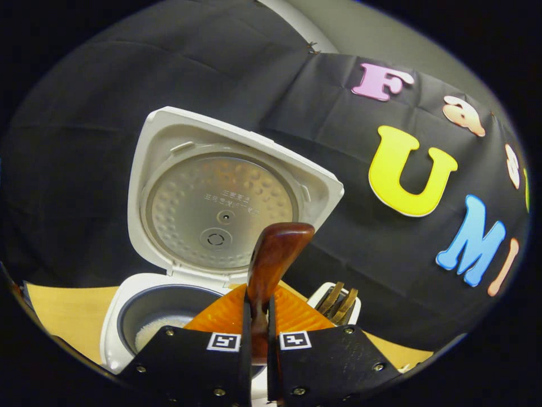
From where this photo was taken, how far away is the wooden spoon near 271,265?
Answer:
Roughly 92 millimeters from the viewpoint.
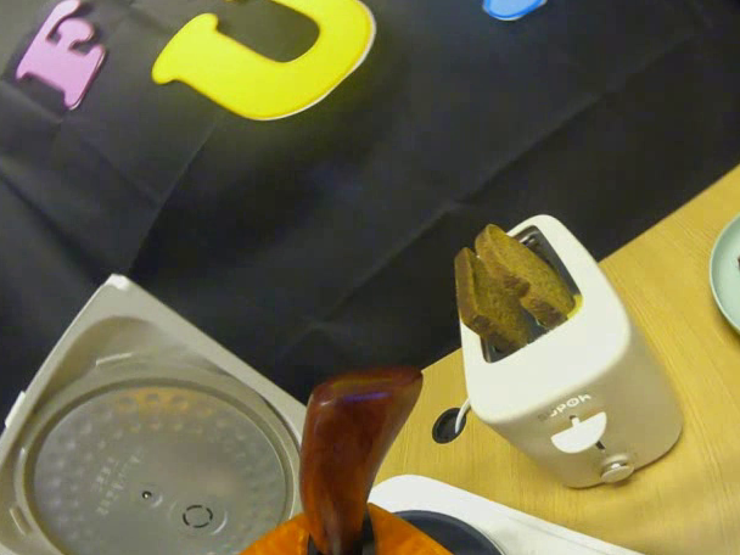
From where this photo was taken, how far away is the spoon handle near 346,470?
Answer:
Roughly 85 millimeters from the viewpoint.
